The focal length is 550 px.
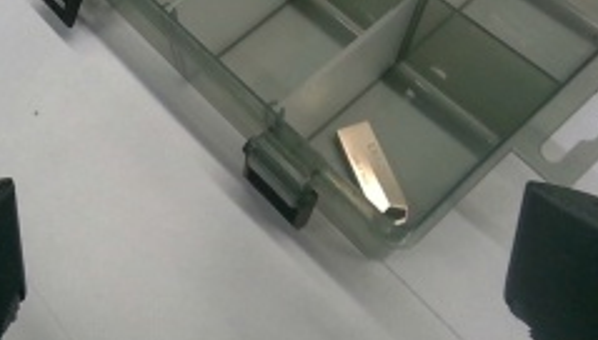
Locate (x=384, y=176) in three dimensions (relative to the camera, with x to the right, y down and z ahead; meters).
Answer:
(0.028, 0.002, 0.189)

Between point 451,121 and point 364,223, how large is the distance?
0.070 m

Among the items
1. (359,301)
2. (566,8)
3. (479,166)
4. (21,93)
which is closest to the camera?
(479,166)

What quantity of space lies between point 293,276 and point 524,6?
13.7 cm

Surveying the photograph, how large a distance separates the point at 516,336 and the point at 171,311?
0.106 meters

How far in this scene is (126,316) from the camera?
0.555 feet

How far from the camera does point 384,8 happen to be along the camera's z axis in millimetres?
197

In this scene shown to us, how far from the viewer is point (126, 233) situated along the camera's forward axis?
180 mm

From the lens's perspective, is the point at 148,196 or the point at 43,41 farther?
the point at 43,41

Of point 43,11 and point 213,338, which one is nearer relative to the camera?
point 213,338

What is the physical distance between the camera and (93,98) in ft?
0.650

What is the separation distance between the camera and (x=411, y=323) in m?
0.175

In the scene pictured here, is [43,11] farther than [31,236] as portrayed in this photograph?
Yes

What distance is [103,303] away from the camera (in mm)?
170

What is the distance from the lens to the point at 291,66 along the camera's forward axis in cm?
20.8

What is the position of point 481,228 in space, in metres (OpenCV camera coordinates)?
(0.058, 0.019, 0.188)

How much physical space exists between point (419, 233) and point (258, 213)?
0.058 metres

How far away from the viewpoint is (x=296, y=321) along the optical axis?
0.565 ft

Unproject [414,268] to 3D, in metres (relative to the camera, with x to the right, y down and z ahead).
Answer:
(0.036, 0.032, 0.181)

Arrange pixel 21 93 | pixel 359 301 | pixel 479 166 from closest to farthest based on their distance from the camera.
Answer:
pixel 479 166, pixel 359 301, pixel 21 93

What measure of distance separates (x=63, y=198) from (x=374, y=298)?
0.111 metres

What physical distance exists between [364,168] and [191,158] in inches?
2.35

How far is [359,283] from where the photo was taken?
17.8cm
